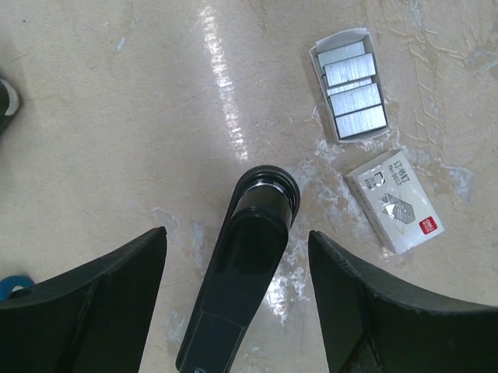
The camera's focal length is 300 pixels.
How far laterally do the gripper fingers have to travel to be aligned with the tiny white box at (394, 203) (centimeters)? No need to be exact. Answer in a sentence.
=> It's 9 centimetres to the right.
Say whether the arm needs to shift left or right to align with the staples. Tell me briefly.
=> Going by the photo, right.
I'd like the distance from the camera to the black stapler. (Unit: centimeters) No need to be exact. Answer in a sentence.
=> The black stapler sits about 13 centimetres away.
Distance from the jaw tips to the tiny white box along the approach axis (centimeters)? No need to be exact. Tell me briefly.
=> Still 3 centimetres.
